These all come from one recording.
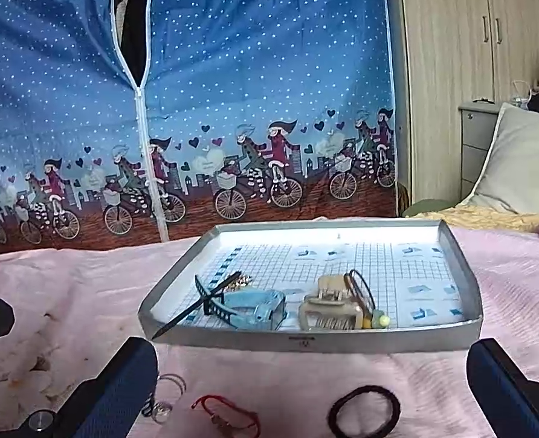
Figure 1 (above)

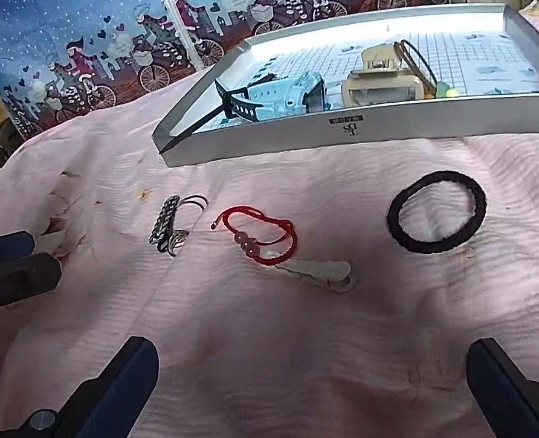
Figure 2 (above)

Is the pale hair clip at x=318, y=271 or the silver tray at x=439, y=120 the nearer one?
The pale hair clip

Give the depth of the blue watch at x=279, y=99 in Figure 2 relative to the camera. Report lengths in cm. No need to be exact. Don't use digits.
Twenty-eight centimetres

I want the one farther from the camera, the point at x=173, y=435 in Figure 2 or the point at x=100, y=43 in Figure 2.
The point at x=100, y=43 in Figure 2

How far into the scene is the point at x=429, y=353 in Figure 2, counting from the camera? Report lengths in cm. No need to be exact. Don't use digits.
Thirteen centimetres

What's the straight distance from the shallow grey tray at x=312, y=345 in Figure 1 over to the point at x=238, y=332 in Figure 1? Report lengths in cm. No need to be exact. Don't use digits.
Seven centimetres

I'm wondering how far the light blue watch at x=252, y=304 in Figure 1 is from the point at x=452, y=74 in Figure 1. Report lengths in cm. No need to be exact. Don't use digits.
One hundred sixteen centimetres

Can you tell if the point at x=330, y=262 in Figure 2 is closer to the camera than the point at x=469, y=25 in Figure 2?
Yes

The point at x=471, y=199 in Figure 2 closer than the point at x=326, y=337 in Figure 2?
No

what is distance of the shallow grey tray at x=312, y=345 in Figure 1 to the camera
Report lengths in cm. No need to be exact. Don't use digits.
Thirty-two centimetres

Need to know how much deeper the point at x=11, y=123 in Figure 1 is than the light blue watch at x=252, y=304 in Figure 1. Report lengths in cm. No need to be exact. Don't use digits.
Sixty-four centimetres

